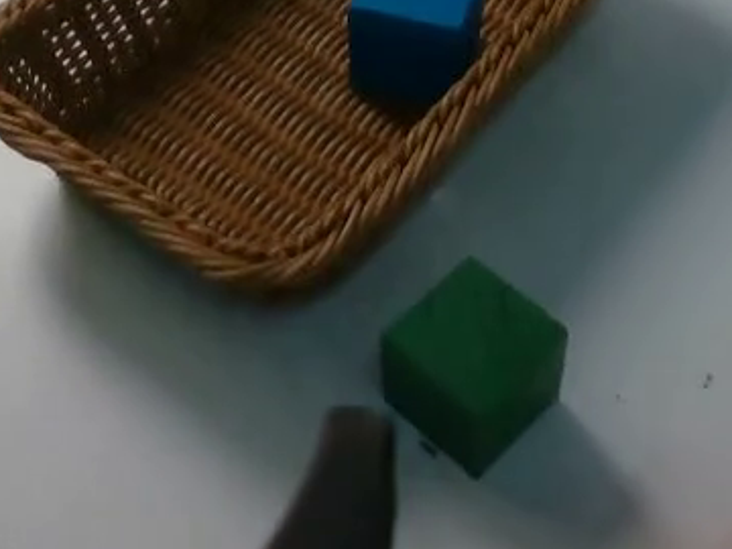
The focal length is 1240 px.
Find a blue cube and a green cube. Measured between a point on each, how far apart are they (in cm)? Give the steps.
Blue cube: pixel (417, 1), depth ≈ 53.2 cm
Green cube: pixel (470, 360), depth ≈ 44.0 cm
Offset in the image plane ≈ 14.1 cm
Depth offset = 53.2 − 44.0 = 9.2 cm
Straight-line distance = √(offset in the image plane² + depth offset²) = √(14.1² + 9.2²) = 16.8 cm
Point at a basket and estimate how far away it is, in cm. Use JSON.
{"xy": [169, 68], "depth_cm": 59.2}
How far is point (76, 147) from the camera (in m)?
0.486
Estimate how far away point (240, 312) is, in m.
0.515
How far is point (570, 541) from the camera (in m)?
0.452
